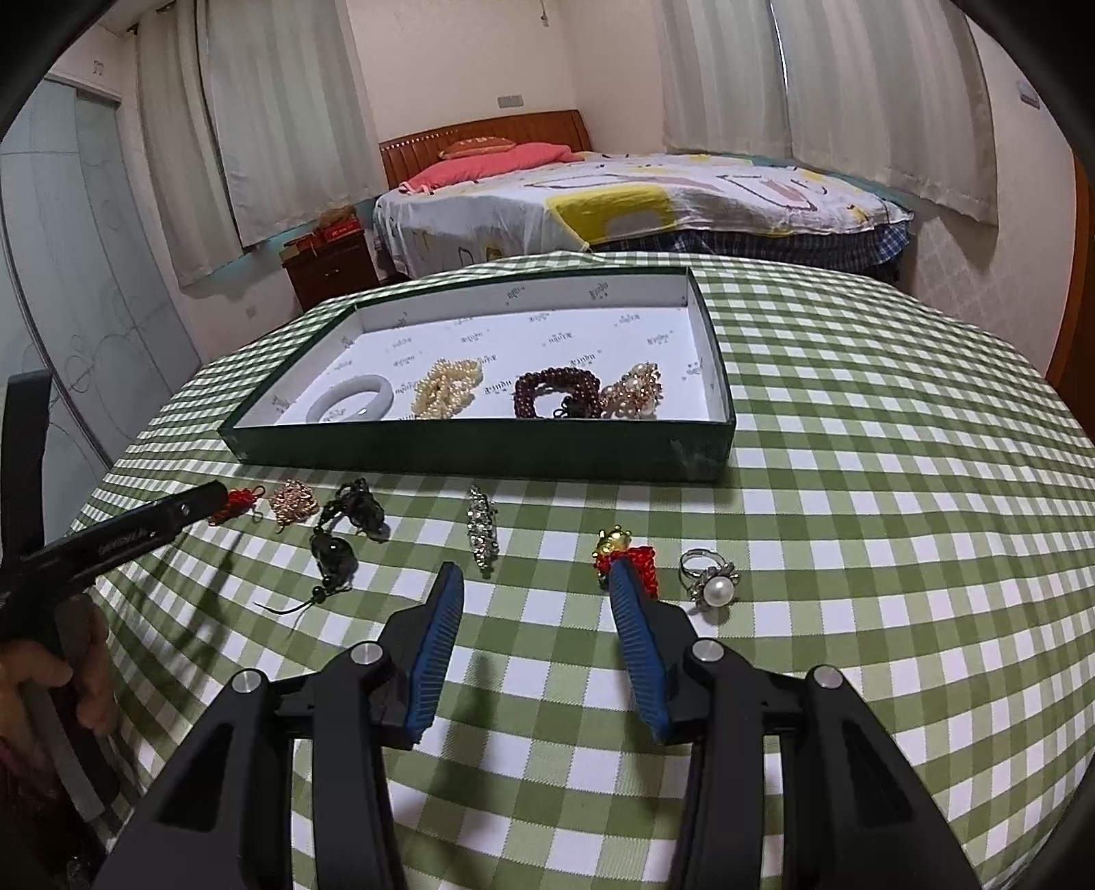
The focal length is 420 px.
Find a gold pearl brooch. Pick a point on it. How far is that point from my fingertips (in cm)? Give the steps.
Where the fingertips would meet: pixel (537, 585), depth ≈ 12.9 cm
Gold pearl brooch: pixel (443, 393), depth ≈ 25.0 cm
Ahead = object depth − fingertip depth = 25.0 − 12.9 = 12.1 cm
Right of the fingertips ≈ -5.7 cm
Down from the fingertips ≈ -8.3 cm
Distance = √(ahead² + right² + down²) = √(12.1² + (-5.7)² + (-8.3)²) = 15.7 cm
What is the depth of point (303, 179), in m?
1.642
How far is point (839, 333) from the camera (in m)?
0.264
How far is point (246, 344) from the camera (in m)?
2.074
